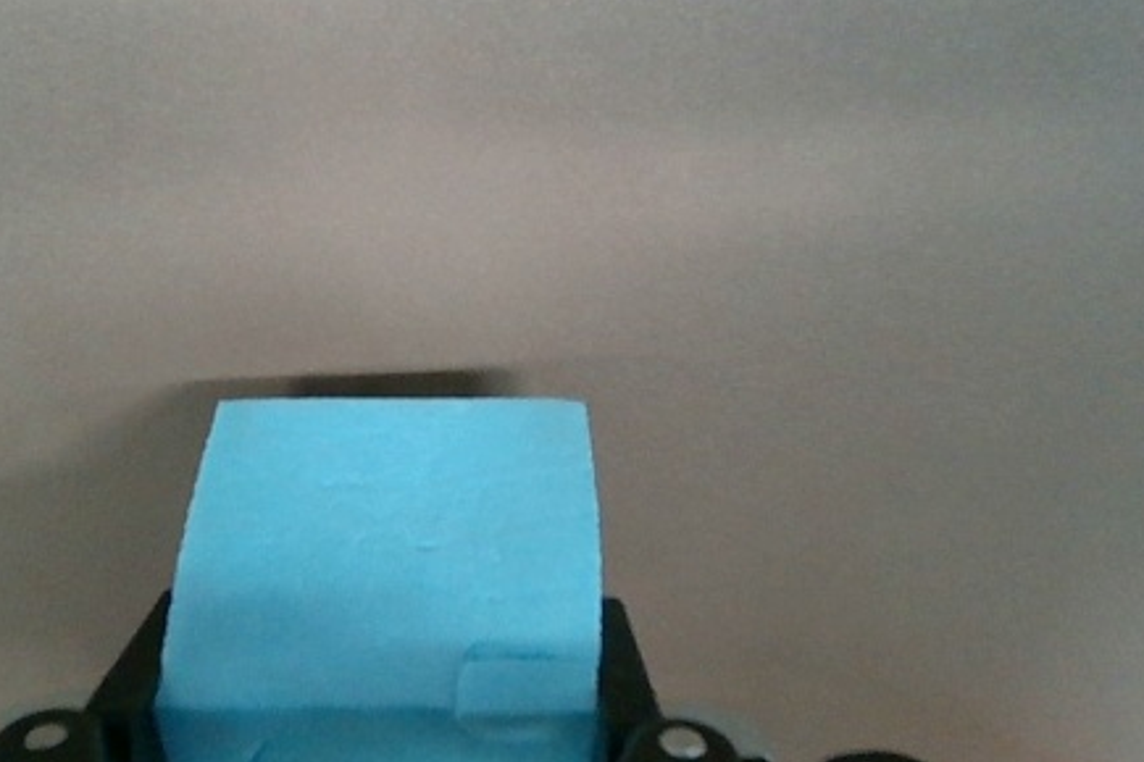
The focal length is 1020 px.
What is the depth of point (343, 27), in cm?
16.1
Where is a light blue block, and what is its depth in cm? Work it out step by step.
Location: (380, 658)
Opposite edges: (164, 654), (598, 654)
Apparent size = 598 - 164 = 434 px
Real size ≈ 5.4 cm
Distance from the camera = focal length · real size / apparent size = 1020 · 5.4 / 434 = 12.7 cm
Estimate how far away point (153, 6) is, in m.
0.16
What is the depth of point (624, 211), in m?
0.18
